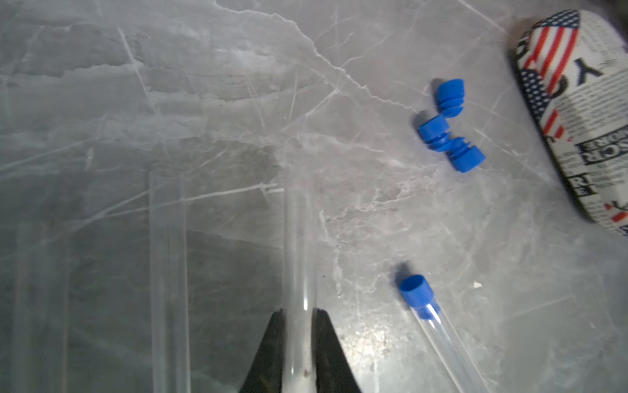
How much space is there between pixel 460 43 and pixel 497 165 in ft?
0.304

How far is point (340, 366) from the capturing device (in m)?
0.064

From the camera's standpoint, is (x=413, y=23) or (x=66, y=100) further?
(x=413, y=23)

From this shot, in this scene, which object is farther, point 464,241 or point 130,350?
point 464,241

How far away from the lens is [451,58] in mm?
167

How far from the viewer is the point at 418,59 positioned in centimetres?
16.1

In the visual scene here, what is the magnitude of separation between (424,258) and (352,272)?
4.9cm

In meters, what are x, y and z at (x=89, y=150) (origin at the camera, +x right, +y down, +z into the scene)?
(-0.109, -0.022, 0.112)

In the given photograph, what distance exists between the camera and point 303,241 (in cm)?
12.6

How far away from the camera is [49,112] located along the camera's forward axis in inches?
4.35

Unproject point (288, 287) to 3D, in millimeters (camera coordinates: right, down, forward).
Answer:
(-9, 46, 121)

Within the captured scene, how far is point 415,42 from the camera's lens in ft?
0.534

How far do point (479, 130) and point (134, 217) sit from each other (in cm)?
22.9

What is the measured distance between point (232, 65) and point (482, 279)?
20.4 centimetres

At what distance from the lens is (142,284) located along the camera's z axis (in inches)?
4.24

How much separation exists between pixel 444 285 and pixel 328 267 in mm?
77

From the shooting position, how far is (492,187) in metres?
0.157

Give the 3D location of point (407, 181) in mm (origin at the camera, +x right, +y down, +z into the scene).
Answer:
(68, -9, 144)

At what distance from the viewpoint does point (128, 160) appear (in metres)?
0.114

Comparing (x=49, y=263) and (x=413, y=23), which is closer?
(x=49, y=263)

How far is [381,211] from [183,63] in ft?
0.469
